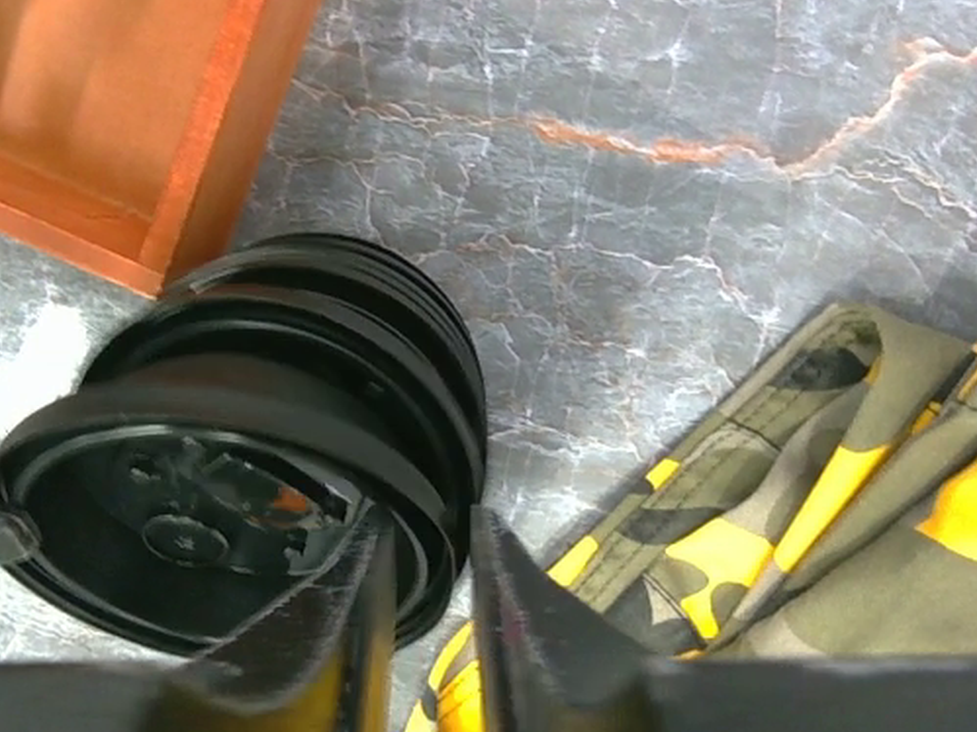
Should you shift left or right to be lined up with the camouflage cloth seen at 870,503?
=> right
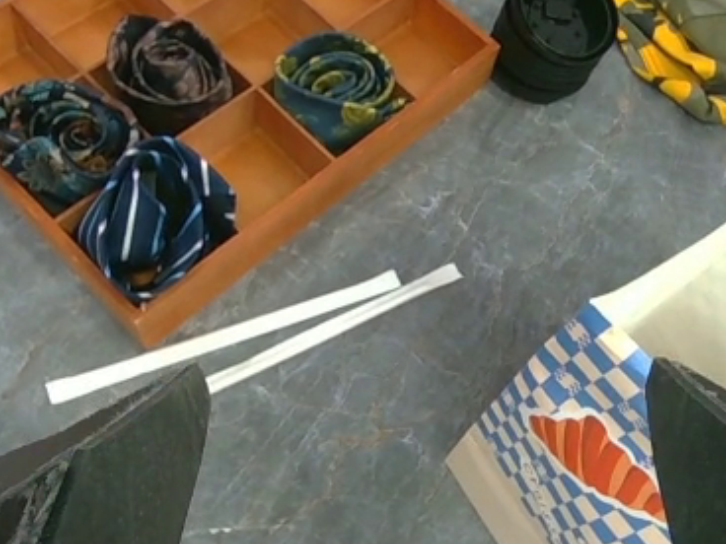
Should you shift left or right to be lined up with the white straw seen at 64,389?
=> left
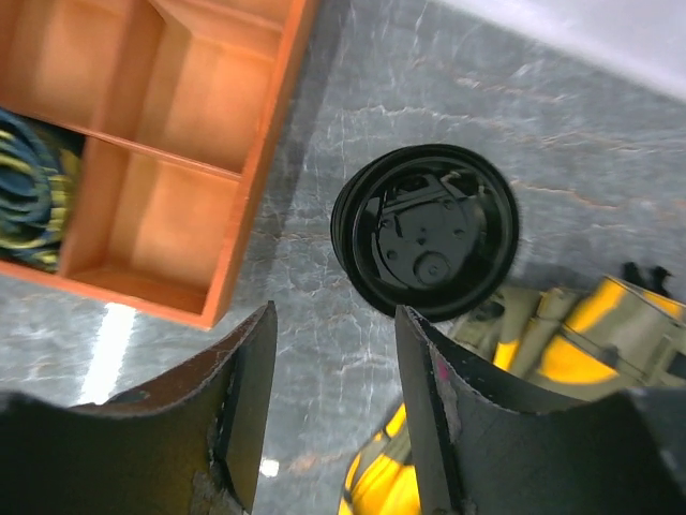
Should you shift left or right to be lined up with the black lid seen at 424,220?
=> right
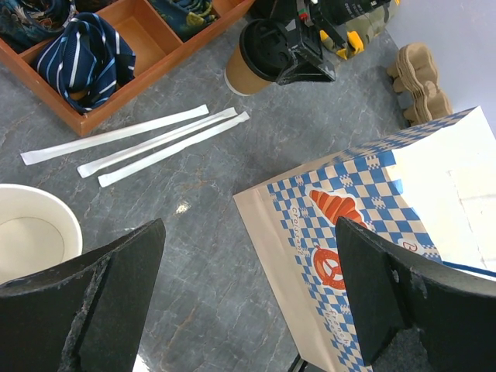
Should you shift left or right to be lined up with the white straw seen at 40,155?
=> left
